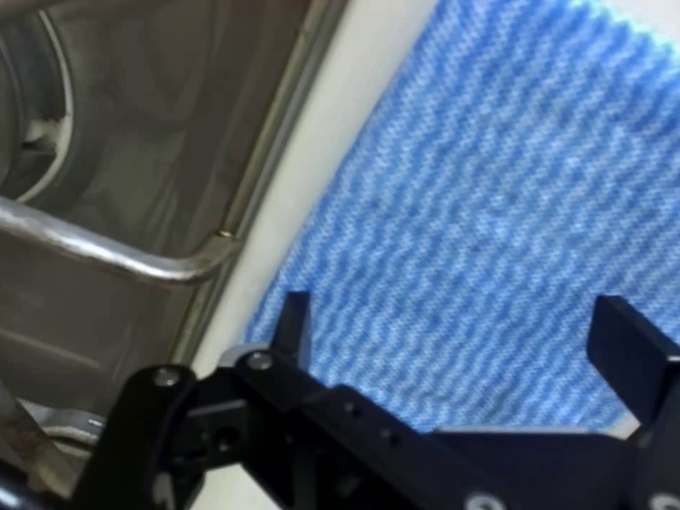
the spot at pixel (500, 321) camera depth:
17.0 centimeters
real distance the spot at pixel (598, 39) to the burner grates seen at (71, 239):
13.8 centimeters
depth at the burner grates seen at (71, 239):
12.9 centimeters
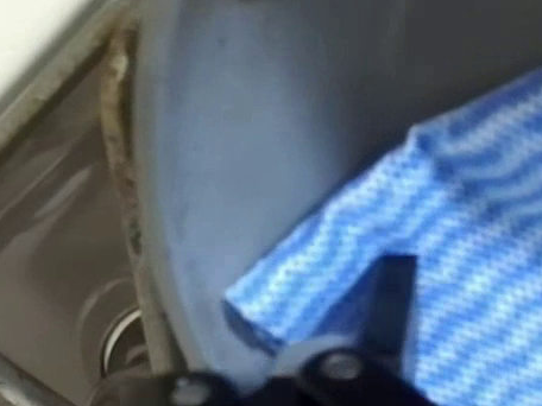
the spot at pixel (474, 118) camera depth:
15.0 centimeters
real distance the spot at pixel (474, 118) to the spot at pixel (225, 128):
4.6 centimeters
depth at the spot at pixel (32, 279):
28.2 centimeters
